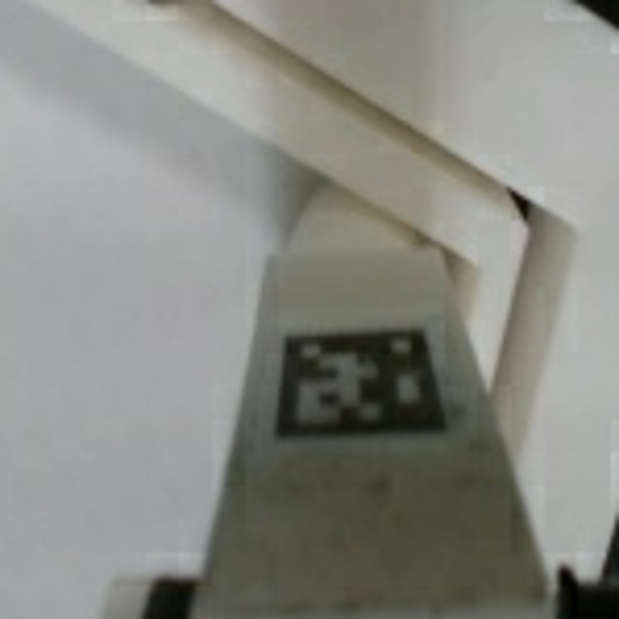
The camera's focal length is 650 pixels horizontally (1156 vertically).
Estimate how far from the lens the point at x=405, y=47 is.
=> 11cm
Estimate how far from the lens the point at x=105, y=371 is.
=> 15cm
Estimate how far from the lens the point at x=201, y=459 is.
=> 15cm
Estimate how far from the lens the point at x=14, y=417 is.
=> 16cm
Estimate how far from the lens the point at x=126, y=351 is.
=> 15cm
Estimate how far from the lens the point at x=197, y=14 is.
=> 11cm
